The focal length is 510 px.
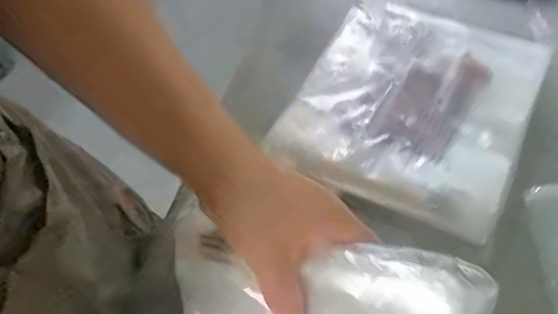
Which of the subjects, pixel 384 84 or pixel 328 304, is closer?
pixel 328 304

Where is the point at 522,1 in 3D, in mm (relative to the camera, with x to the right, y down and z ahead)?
(230, -148, 459)

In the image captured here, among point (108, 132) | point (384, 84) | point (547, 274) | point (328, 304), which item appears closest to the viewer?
point (328, 304)

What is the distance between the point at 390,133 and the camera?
15.84 inches

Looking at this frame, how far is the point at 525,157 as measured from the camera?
394 mm

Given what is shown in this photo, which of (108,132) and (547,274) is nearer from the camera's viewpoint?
(547,274)

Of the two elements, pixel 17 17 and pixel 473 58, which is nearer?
pixel 17 17

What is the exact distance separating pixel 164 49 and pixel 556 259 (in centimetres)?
30.1

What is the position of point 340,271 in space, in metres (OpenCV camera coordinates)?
(0.035, 0.064, 0.281)

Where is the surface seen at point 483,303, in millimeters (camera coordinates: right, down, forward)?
(105, 75, 246)

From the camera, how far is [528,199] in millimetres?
378

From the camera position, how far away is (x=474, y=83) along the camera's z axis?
417 millimetres

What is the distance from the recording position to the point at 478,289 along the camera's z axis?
249 mm

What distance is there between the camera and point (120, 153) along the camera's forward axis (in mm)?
609

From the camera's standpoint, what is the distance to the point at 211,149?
30.2 centimetres

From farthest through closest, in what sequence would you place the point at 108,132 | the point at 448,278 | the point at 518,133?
the point at 108,132 → the point at 518,133 → the point at 448,278

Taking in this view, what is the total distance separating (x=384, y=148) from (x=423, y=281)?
155mm

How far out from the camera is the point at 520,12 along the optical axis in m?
0.451

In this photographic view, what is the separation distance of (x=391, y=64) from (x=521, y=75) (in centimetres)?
11.3

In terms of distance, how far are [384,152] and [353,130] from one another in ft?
0.103

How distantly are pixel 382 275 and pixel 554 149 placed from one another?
0.728 feet

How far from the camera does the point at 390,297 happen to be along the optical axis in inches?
10.51

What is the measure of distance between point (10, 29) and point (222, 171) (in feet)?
0.456
